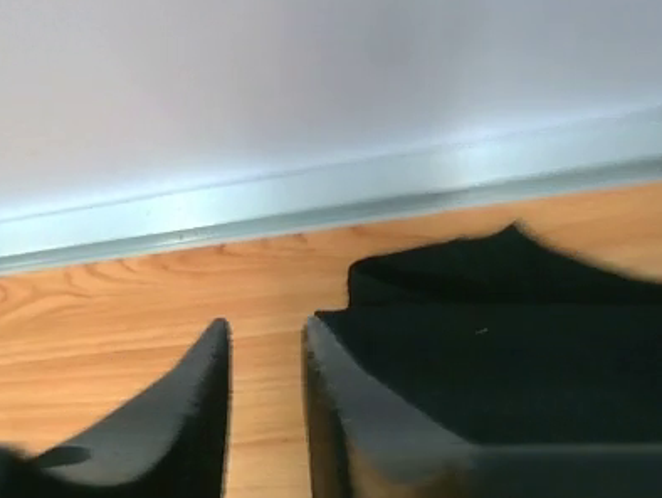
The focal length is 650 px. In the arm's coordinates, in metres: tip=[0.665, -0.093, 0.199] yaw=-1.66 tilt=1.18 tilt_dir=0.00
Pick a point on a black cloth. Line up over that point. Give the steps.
Black cloth: pixel (518, 342)
Spot straight below the gripper: (345, 399)
Offset right in the image ~ 0.075 m
Offset up in the image ~ 0.020 m
Image right, in the arm's axes = (cos(yaw), sin(yaw)) = (cos(-1.66), sin(-1.66)) = (-0.089, -0.996)
Image up, in the arm's axes = (-sin(yaw), cos(yaw)) = (0.996, -0.089)
Move = offset right * image right + offset up * image up = 0.075 * (-0.089, -0.996) + 0.020 * (0.996, -0.089) = (0.013, -0.076) m
Goal = tip + move = (0.665, -0.093) + (0.013, -0.076) = (0.678, -0.169) m
Length of the move = sqrt(0.013**2 + (-0.076)**2) = 0.077 m
Lined up to begin with (within 0.02 m)? 0.077 >= 0.02, so no
